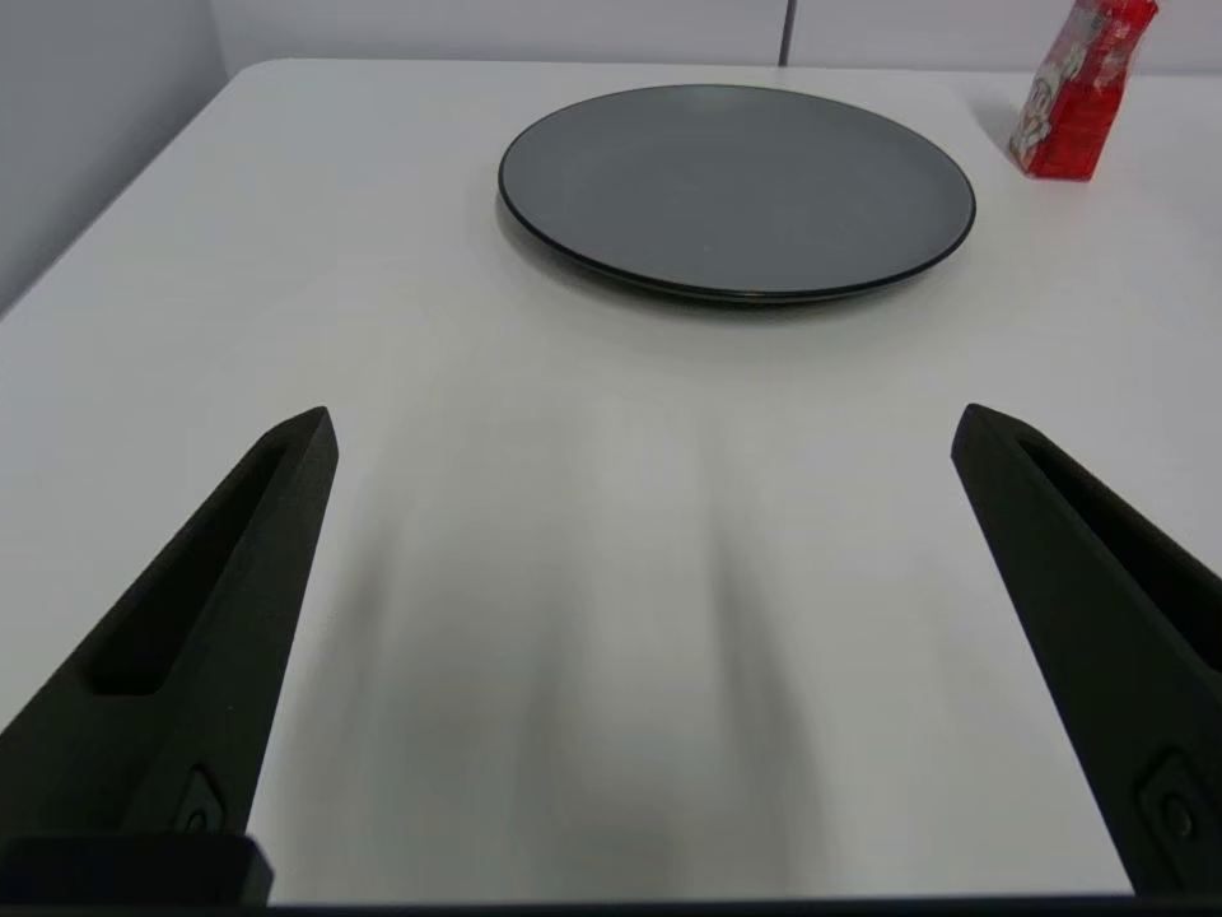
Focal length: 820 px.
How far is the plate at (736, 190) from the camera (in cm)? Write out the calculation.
Actual size ~ 22.4 cm
Edges: (498, 171), (974, 218)
Size in the image = sqrt((974 - 498)**2 + (218 - 171)**2) = 478 px
Depth = focal length * actual size / size in the image = 820 * 22.4 / 478 = 38.4 cm
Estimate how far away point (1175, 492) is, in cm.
27.0
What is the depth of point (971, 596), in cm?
23.8
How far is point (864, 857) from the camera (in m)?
0.18
